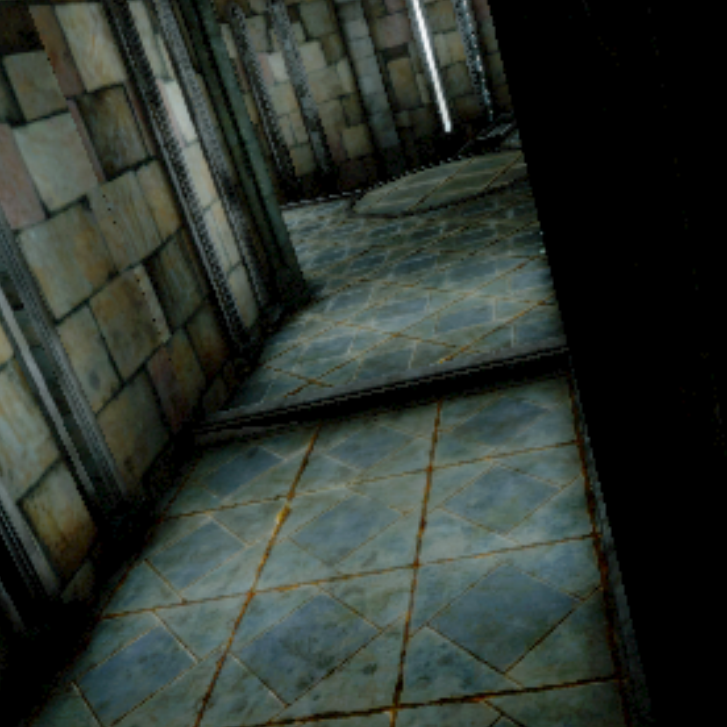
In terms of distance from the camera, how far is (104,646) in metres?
4.71

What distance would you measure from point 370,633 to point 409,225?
7904mm

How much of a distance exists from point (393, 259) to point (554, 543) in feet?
20.1

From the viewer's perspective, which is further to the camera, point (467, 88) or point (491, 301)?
point (467, 88)

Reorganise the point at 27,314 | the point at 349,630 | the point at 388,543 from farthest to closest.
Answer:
the point at 27,314, the point at 388,543, the point at 349,630

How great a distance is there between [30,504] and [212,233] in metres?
3.71

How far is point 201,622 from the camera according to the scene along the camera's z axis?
4.63 metres

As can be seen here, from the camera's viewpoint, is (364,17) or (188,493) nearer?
(188,493)

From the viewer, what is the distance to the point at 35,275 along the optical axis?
5194mm

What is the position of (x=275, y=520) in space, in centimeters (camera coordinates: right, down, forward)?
(-53, 95, 535)

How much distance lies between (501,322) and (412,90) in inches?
436

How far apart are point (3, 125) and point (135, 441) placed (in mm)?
2205

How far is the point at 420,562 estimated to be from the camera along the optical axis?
4.51 m

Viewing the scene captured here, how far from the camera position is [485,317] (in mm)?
7415

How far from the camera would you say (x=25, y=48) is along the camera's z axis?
553 cm

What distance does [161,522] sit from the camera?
18.9ft

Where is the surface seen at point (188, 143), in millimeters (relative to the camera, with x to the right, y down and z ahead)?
(-1602, -2052, 7768)

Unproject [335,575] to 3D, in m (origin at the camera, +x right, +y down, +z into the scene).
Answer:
(-0.14, 1.12, 4.64)

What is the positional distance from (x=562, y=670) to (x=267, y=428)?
354 cm

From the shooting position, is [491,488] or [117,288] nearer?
[491,488]

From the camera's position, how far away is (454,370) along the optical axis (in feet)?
20.5

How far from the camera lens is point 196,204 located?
24.9 feet

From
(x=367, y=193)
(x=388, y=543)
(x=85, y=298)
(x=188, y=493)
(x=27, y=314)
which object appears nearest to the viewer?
(x=388, y=543)
